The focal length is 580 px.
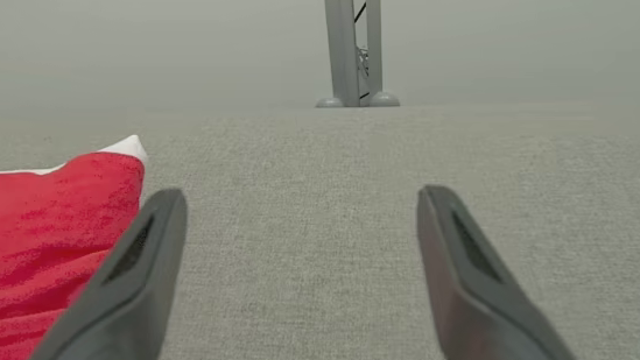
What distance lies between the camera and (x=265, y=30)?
72.8 centimetres

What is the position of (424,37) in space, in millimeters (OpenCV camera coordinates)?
(130, -179, 723)

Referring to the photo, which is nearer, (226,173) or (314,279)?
(314,279)

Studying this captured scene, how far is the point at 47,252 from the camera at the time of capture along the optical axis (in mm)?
251

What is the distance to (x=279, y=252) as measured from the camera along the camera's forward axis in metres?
0.304

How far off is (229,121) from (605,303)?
0.293 m

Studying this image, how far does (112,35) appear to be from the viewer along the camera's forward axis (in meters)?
0.750

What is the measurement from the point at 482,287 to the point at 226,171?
1.006ft

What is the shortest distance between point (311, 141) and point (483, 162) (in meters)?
0.119

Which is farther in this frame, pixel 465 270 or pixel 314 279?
pixel 314 279

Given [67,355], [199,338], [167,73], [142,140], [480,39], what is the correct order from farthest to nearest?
[167,73] > [480,39] > [142,140] > [199,338] > [67,355]

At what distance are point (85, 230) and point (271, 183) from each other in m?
0.129

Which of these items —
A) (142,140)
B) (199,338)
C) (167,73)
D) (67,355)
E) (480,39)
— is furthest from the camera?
(167,73)

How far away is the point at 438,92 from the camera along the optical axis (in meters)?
0.762

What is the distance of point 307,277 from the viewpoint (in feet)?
0.936

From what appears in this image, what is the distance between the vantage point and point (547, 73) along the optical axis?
72.9 cm

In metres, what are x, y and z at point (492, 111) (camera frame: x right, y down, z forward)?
(0.128, -0.052, 0.437)

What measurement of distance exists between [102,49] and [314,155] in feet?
1.638

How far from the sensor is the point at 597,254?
288 millimetres

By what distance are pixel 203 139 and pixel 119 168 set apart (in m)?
0.149

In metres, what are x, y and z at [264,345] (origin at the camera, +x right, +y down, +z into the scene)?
(-0.025, 0.072, 0.254)

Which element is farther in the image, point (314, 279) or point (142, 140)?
point (142, 140)

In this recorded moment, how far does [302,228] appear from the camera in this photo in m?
0.318
